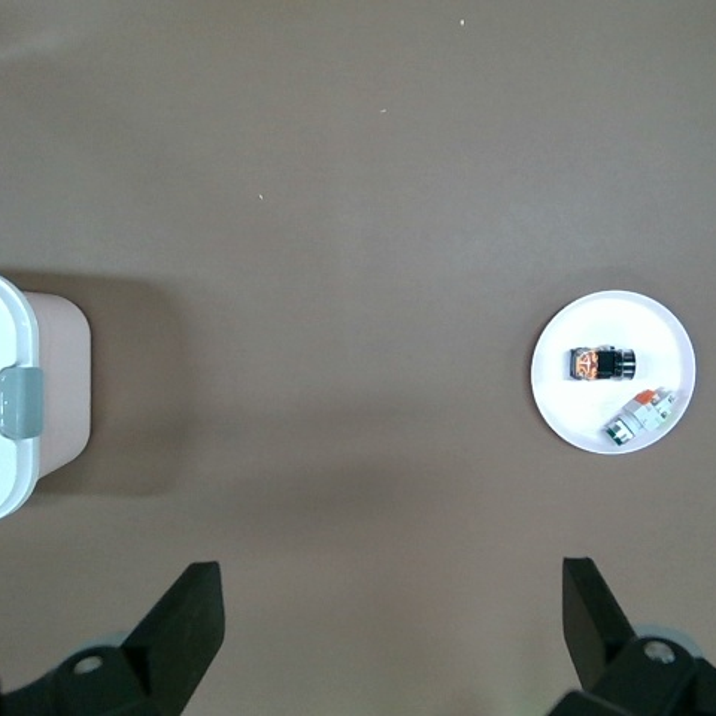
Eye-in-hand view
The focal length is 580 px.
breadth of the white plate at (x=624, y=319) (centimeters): 18.5
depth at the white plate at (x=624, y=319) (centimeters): 65.5
